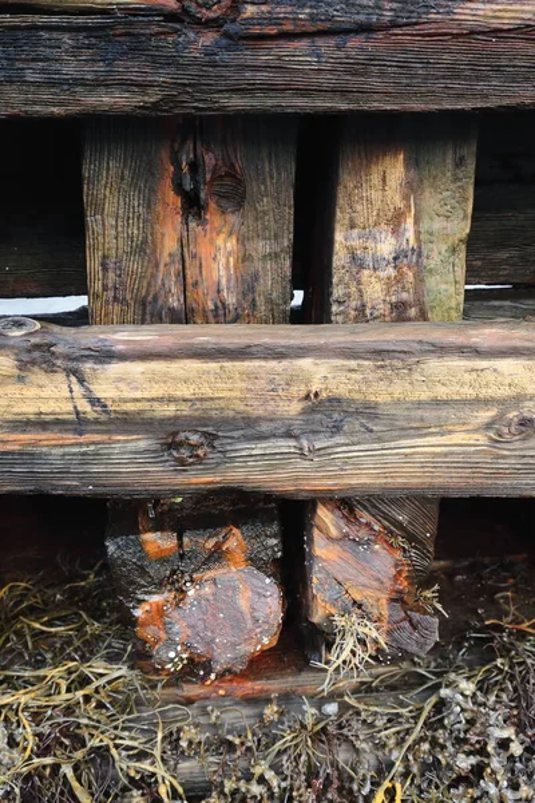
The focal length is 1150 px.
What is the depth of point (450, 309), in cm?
171.4
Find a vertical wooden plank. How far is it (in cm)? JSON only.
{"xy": [193, 269], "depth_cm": 165.0}
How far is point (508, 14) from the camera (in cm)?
147.3
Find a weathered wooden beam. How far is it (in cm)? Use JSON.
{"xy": [389, 284], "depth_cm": 167.3}
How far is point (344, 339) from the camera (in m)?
1.60
